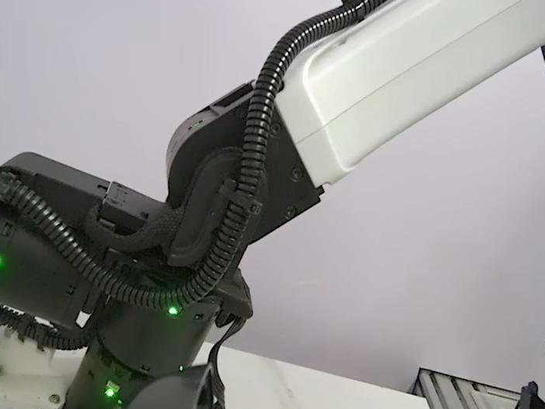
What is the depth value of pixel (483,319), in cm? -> 70.3
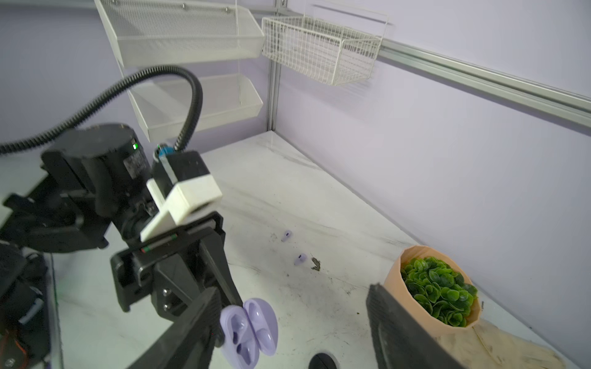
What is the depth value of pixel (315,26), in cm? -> 59.9
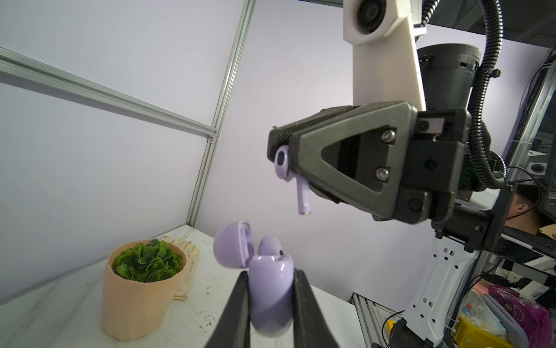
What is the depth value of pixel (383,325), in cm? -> 62.9
